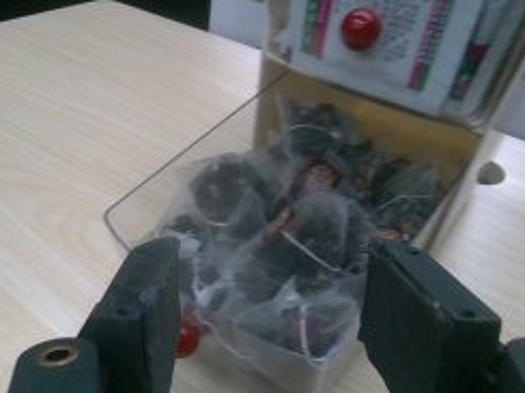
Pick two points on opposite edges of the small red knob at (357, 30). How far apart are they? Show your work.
Actual size ~ 1.7 cm
Opposite edges: (341, 30), (381, 30)
Apparent size = 381 - 341 = 40 px
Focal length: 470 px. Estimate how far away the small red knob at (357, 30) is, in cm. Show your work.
Distance from the camera = focal length * actual size / apparent size = 470 * 1.7 / 40 = 20.0 cm
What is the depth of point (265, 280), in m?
0.211
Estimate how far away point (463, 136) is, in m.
0.228
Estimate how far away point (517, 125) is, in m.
1.797
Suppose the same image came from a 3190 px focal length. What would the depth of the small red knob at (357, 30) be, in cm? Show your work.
Distance from the camera = focal length * actual size / apparent size = 3190 * 1.7 / 40 = 135.6 cm
